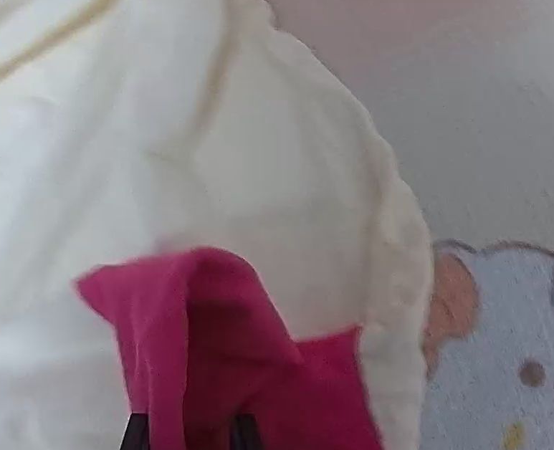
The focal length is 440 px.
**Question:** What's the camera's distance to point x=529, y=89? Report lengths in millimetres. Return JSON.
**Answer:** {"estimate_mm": 180}

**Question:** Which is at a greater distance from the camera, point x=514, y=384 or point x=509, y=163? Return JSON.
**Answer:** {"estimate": "point x=509, y=163"}

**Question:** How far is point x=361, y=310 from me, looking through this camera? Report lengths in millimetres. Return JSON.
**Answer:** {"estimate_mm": 163}

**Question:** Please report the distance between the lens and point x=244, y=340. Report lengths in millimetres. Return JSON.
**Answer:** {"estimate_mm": 120}

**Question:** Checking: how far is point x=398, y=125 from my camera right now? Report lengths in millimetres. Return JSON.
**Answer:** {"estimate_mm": 192}

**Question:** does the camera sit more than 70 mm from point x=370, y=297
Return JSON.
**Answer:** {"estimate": true}

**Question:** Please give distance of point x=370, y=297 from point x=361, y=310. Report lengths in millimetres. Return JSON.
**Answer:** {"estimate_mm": 6}

